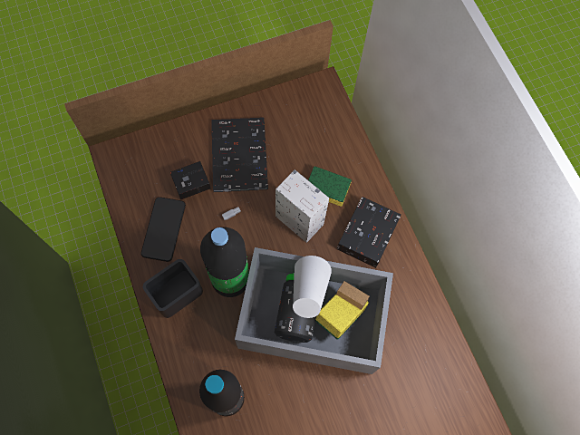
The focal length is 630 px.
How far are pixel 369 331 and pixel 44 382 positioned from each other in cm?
77.1

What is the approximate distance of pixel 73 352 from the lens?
6.078 feet

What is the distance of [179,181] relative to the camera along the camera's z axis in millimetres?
1497

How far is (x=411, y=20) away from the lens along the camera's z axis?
132.3 centimetres

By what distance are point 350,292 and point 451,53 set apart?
1.724ft

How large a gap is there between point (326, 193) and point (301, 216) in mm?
158

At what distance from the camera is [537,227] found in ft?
3.695

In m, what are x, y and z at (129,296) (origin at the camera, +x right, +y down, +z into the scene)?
(-0.552, 0.272, 2.169)

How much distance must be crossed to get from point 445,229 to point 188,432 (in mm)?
759

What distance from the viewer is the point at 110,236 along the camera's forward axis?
224.2cm

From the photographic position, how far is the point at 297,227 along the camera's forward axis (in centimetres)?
144.8

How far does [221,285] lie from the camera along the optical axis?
1.345 meters

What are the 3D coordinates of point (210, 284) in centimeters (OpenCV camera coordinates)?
(-18.2, 15.3, 144.9)

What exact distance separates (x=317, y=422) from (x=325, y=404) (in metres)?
0.041

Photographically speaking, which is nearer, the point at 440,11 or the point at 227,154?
the point at 440,11

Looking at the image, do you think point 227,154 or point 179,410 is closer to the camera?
point 179,410

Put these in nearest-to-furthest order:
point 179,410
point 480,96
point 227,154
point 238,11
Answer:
point 480,96 < point 179,410 < point 227,154 < point 238,11

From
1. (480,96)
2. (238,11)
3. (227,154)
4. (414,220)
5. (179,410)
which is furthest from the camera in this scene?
(238,11)

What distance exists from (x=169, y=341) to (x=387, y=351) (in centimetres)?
48.5

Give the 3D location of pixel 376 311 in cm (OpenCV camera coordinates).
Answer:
(19.4, 21.1, 142.1)

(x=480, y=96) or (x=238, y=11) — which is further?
(x=238, y=11)

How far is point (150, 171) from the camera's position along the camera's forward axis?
1.543 meters

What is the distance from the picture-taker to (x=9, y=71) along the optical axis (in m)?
2.468
